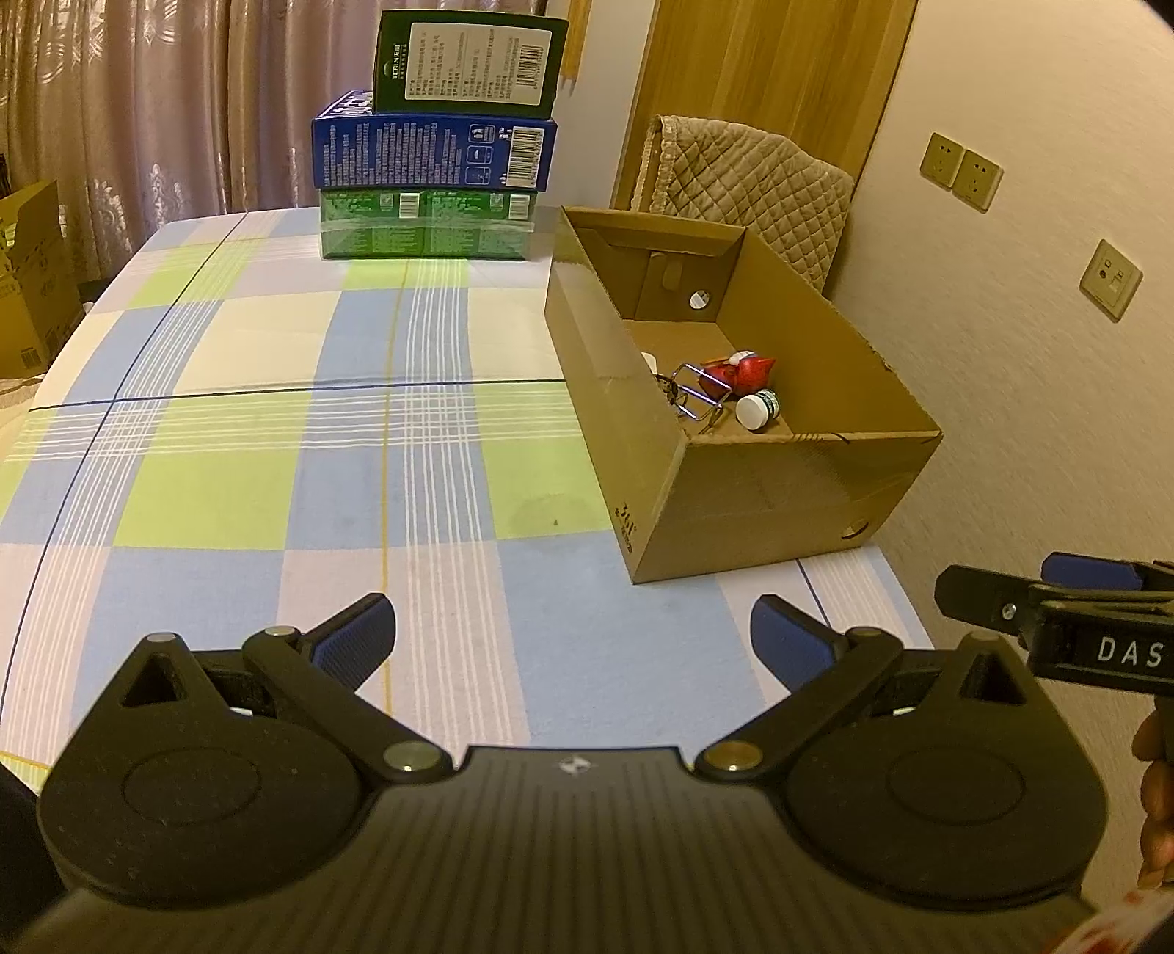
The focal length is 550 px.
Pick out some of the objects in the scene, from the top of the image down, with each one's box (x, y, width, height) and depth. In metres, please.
blue box: [312, 90, 244, 101]; 0.504 m
beige quilted chair: [630, 116, 224, 175]; 0.771 m
wall socket: [920, 133, 46, 56]; 0.683 m
wall socket: [952, 150, 51, 62]; 0.630 m
green box: [320, 189, 216, 71]; 0.578 m
brown cardboard box: [546, 208, 395, 374]; 0.298 m
white bottle: [735, 390, 46, 42]; 0.480 m

